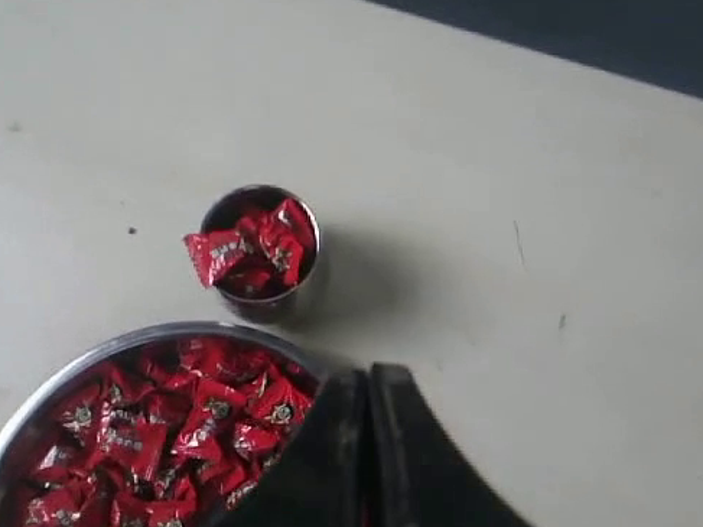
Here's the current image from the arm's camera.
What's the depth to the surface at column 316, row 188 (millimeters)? 471 millimeters
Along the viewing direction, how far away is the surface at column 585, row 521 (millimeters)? 426 millimeters
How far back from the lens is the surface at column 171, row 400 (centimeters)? 42.1 centimeters
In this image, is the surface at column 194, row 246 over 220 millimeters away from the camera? yes
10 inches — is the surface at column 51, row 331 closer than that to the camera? no
